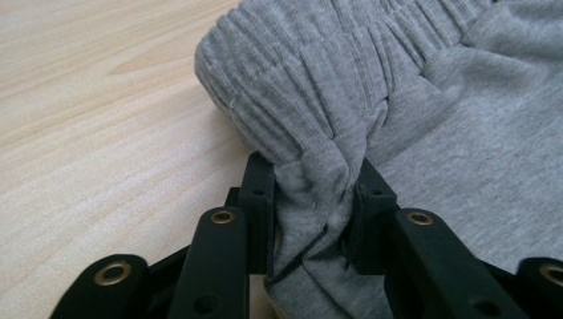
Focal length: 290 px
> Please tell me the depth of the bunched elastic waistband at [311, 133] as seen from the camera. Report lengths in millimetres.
87 millimetres from the camera.
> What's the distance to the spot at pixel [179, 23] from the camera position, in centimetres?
The camera is 14.3 centimetres from the spot at pixel [179, 23].
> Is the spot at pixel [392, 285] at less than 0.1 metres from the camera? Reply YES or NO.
YES
